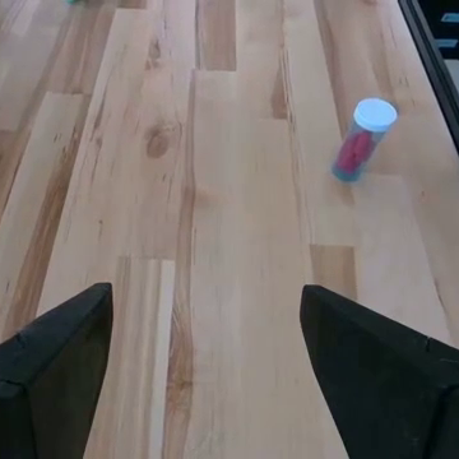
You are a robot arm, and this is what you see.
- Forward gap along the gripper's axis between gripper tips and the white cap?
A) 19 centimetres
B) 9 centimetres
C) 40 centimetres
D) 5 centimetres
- A) 19 centimetres
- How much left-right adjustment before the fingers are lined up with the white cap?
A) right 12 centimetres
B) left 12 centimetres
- A) right 12 centimetres
